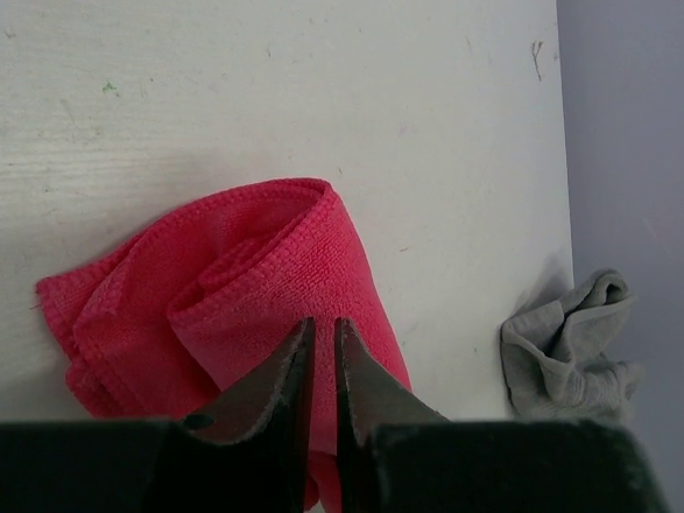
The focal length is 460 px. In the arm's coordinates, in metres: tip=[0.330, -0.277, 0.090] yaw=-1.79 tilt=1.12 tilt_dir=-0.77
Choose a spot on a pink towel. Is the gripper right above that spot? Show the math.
Pink towel: at (262, 268)
Going straight down, the gripper lands at: (199, 307)
Offset right in the picture ≈ -0.017 m, ignoring height (the point only appears right of the landing spot because of the viewpoint)
Offset up in the picture ≈ 0.018 m
Picture right, in the arm's axes = (cos(yaw), sin(yaw)) = (cos(-1.79), sin(-1.79)) = (-0.217, -0.976)
Picture up, in the arm's axes = (-sin(yaw), cos(yaw)) = (0.976, -0.217)
Move = offset right × picture right + offset up × picture up = -0.017 × (-0.217, -0.976) + 0.018 × (0.976, -0.217) = (0.021, 0.013) m
Target = tip + move = (0.330, -0.277) + (0.021, 0.013) = (0.351, -0.264) m
Distance to move = √(0.021² + 0.013²) = 0.025 m
Lined up (within 0.02 m)? 0.025 ≥ 0.02, so no
